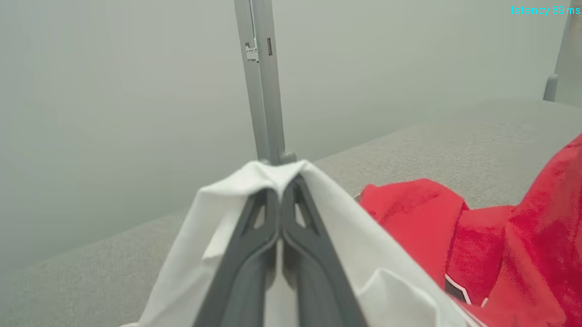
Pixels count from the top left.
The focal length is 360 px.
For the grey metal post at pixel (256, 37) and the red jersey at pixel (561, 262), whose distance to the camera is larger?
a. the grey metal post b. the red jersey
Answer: a
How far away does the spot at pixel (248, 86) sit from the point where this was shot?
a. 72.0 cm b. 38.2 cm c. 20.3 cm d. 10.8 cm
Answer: a
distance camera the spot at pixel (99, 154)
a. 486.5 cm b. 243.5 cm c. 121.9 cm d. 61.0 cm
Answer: d
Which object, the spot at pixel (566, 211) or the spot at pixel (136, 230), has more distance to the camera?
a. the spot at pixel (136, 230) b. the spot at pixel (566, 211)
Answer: a
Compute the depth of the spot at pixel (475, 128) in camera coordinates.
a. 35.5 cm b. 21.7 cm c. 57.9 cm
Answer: c
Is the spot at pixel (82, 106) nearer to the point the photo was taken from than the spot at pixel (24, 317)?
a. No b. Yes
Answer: a
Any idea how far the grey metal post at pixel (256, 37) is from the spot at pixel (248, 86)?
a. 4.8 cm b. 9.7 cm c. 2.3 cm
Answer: b
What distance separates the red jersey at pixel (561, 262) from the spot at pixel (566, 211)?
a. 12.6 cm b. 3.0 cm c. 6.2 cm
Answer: b
